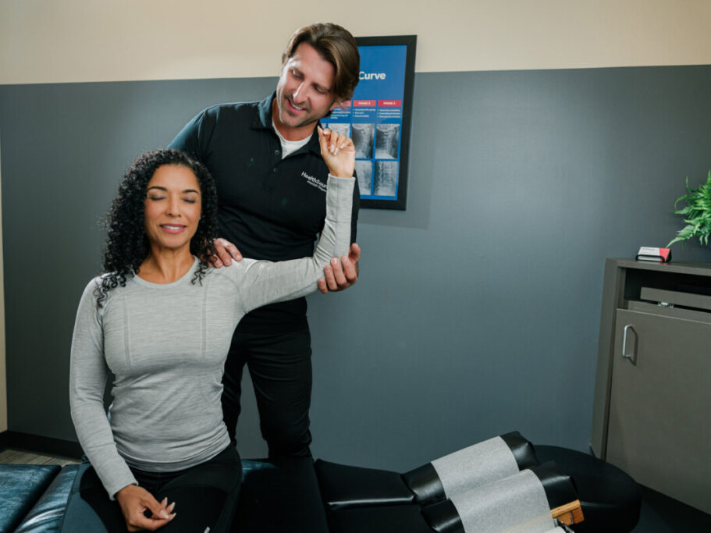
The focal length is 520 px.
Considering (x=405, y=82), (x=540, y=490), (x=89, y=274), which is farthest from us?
(x=89, y=274)

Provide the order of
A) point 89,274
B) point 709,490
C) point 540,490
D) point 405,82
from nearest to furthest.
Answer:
point 540,490
point 709,490
point 405,82
point 89,274

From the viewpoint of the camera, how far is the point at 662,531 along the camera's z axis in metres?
1.95

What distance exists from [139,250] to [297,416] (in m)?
0.68

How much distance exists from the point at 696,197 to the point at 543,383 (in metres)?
0.89

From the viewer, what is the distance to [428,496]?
4.21ft

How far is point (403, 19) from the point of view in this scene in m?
2.14

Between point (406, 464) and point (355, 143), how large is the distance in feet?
4.71

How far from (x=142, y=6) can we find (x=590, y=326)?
243 cm

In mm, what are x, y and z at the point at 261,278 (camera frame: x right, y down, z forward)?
(-234, 29, 1301)

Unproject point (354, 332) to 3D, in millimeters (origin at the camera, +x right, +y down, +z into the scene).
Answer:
(-4, 297, 2340)

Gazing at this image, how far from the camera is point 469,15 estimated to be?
2093mm

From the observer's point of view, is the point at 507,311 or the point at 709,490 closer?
the point at 709,490

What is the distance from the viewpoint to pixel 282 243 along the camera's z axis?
1.57 m

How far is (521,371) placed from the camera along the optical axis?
219cm

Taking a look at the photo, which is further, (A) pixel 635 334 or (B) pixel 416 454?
(B) pixel 416 454

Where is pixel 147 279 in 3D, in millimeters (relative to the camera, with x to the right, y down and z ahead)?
(-486, 31, 1213)

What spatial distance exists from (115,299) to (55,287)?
5.86 ft

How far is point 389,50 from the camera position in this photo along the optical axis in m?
2.14

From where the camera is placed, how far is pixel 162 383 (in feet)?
3.83

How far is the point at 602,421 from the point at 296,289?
133cm

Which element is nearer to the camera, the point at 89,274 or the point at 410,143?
the point at 410,143

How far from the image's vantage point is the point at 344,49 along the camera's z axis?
1.38 m
